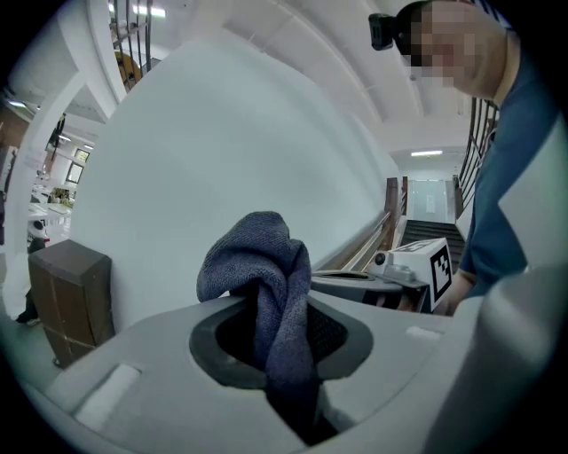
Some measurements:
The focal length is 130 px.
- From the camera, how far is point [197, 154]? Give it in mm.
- Point [197, 154] sits about 278 mm away.
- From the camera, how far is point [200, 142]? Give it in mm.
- Point [200, 142] sits about 276 mm away.
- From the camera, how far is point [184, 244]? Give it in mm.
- Point [184, 244] sits about 285 mm away.
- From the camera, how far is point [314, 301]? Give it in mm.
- Point [314, 301] sits about 81 mm away.
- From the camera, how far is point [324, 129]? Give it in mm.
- Point [324, 129] sits about 579 mm away.
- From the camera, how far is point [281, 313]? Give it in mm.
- Point [281, 313] sits about 85 mm away.
